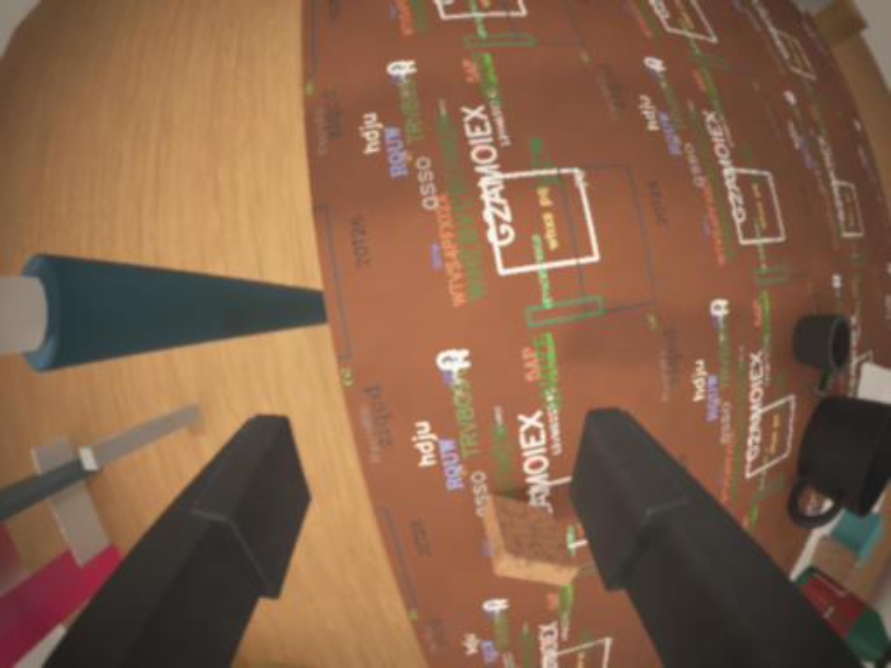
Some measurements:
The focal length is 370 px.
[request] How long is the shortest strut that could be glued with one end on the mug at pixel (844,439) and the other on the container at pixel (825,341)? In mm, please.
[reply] 40 millimeters.
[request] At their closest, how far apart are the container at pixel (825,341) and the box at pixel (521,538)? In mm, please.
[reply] 205 millimeters.
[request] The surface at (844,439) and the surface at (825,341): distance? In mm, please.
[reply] 79 millimeters.
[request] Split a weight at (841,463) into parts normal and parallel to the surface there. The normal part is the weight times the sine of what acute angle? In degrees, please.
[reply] 3°.
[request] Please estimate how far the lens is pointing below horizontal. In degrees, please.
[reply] 86°.
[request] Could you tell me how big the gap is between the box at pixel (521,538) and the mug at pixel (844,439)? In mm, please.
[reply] 188 millimeters.
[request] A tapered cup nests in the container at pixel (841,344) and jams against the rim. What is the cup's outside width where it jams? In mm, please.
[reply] 32 millimeters.
